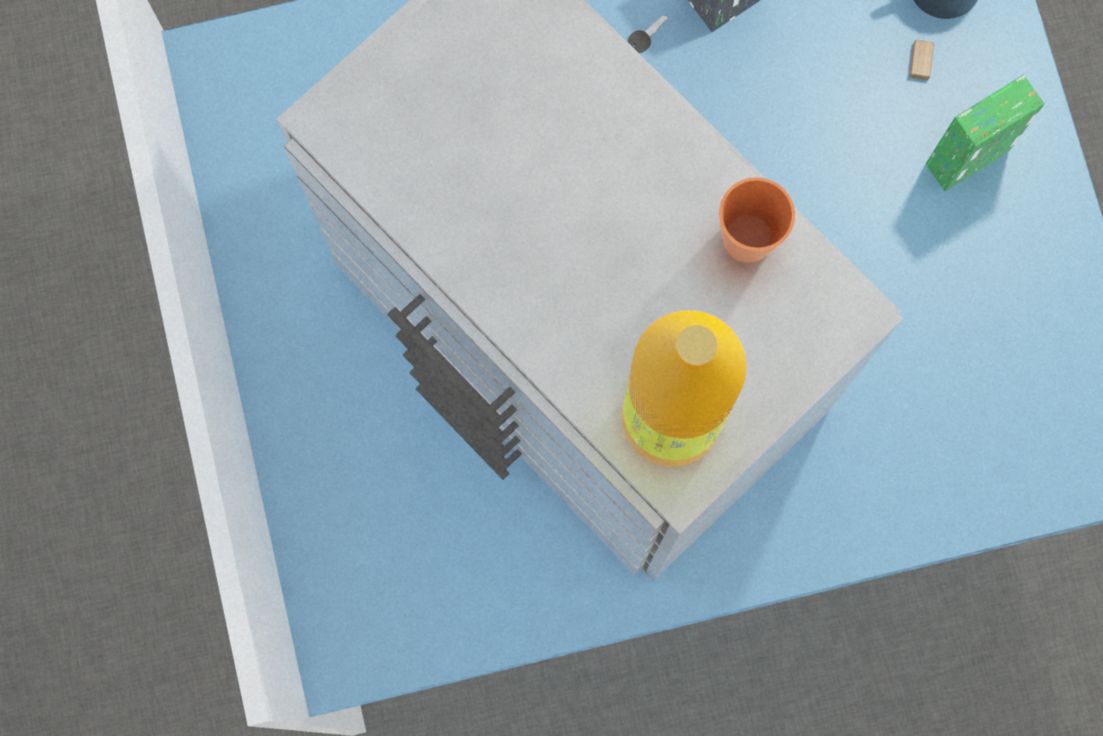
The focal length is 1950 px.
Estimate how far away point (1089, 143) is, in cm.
293.6
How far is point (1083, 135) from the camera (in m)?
2.94
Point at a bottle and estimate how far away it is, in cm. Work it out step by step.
Position in the image: (682, 387)
Edge pixels: (631, 363), (729, 412)
Apparent size = √((729 − 631)² + (412 − 363)²) = 110 px
Actual size ≈ 8.3 cm
Distance = focal length × actual size ÷ apparent size = 1950 × 8.3 ÷ 110 = 147.1 cm
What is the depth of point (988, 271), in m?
2.24
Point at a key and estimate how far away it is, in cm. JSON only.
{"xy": [644, 36], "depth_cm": 229.1}
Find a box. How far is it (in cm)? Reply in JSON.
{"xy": [984, 133], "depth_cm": 209.3}
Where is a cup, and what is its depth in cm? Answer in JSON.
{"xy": [755, 218], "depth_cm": 175.3}
